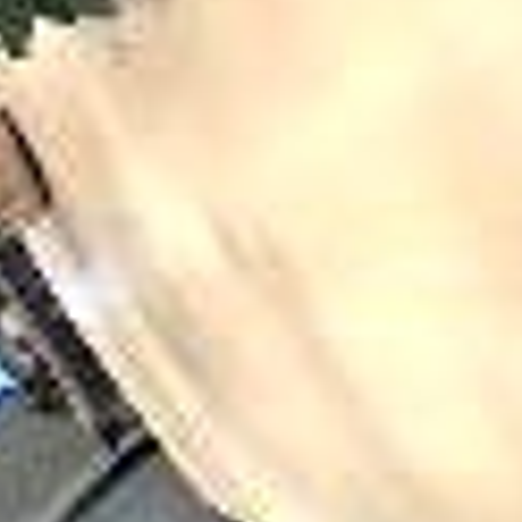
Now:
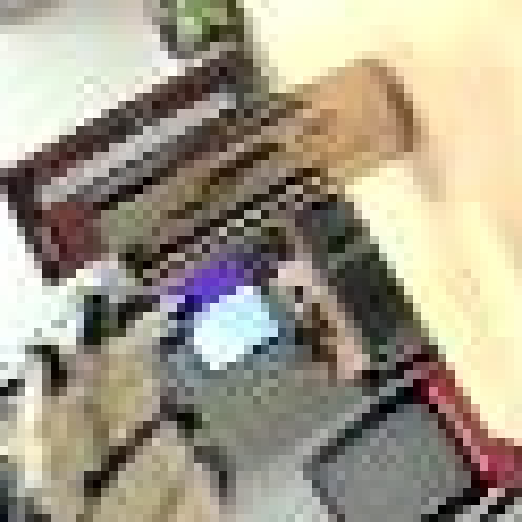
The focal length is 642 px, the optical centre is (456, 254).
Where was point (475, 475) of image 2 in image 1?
out of view
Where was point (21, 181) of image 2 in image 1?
out of view
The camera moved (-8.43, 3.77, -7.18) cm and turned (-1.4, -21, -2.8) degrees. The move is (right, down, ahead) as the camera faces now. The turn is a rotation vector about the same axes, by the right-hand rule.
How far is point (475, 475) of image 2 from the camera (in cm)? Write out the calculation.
In image 1: out of view, so can't triangulate
Estimated depth ~ 193.4 cm
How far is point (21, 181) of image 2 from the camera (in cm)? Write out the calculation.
In image 1: out of view, so can't triangulate
Estimated depth ~ 342.8 cm
